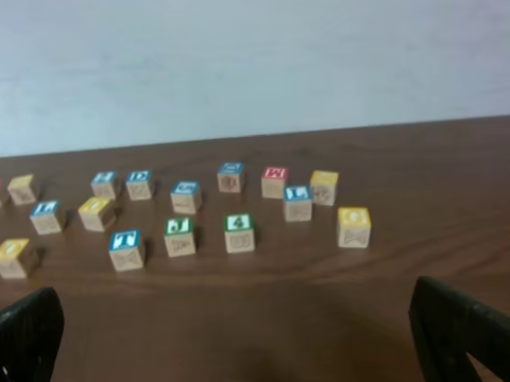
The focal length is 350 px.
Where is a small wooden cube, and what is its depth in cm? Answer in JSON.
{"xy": [353, 215], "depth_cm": 35.9}
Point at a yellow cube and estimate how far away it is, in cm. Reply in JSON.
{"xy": [324, 178], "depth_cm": 42.6}
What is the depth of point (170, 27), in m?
0.533
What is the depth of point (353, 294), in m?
0.313
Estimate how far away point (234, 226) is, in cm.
36.4
